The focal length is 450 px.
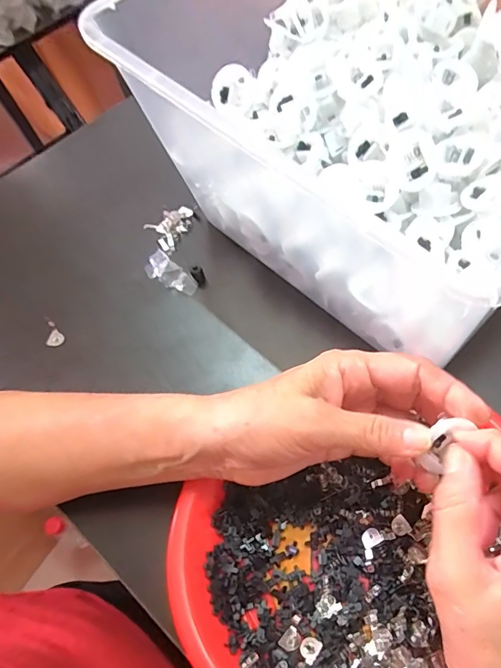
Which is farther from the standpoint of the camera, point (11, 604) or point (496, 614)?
point (11, 604)

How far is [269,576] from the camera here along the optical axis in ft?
0.859

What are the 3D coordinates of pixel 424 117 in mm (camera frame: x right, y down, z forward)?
(120, -138, 322)

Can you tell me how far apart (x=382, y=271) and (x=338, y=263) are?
0.032 m

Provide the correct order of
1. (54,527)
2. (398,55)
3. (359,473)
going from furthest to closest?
(54,527)
(398,55)
(359,473)

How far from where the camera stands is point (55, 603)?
383 millimetres

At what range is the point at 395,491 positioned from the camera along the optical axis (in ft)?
0.858

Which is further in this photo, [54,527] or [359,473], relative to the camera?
[54,527]

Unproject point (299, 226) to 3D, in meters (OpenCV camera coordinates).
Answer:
(0.038, -0.066, 0.326)

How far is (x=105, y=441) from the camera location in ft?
0.873

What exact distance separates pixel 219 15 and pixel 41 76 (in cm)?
46.6

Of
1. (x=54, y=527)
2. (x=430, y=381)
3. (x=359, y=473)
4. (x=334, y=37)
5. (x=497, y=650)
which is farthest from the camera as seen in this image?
(x=54, y=527)

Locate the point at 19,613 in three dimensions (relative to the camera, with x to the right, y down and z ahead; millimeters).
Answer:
(-181, 229, 364)

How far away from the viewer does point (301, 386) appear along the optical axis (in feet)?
0.745

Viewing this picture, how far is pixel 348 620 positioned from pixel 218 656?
0.077 meters

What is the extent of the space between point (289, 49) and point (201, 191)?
12.6 centimetres

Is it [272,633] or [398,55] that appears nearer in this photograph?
[272,633]

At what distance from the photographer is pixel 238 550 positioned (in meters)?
0.268

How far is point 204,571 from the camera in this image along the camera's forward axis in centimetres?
26.0

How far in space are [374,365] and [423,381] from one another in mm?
27

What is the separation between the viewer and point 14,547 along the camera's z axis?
0.889 metres

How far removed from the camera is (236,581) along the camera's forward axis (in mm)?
255

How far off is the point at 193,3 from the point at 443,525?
374mm
